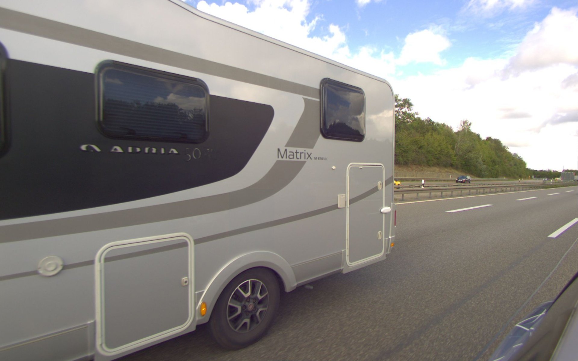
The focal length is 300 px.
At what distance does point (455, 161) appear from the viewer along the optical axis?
73791 millimetres

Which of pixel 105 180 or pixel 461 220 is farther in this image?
pixel 461 220

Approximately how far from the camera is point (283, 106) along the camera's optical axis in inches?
108

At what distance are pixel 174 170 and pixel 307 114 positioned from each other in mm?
1421

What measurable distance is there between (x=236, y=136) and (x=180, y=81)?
2.00 ft

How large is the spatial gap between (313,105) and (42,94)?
7.10ft

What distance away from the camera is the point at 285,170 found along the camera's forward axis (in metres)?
2.82

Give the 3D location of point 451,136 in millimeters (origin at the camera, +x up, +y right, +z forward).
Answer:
(10329, 44048, 79342)

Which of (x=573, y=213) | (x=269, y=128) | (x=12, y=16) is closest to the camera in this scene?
(x=12, y=16)

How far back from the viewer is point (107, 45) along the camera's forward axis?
5.99ft

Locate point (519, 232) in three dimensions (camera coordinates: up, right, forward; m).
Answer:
(-1.42, 6.31, 8.04)

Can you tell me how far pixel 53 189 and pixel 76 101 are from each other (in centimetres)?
51

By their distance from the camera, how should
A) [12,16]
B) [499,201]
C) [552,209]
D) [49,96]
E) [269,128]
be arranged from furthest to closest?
[499,201], [552,209], [269,128], [49,96], [12,16]

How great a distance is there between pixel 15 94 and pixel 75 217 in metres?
0.71

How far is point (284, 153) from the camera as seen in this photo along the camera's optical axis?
2811mm

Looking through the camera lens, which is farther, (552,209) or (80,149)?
(552,209)

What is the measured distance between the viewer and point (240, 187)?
2437 mm

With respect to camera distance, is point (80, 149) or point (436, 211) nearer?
point (80, 149)

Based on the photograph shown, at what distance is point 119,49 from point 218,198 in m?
1.17

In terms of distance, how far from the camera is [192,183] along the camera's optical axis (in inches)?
83.3

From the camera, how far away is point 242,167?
2496 mm

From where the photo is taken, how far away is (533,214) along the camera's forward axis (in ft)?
38.7

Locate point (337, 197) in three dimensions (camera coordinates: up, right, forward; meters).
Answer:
(-0.22, 0.57, 3.29)
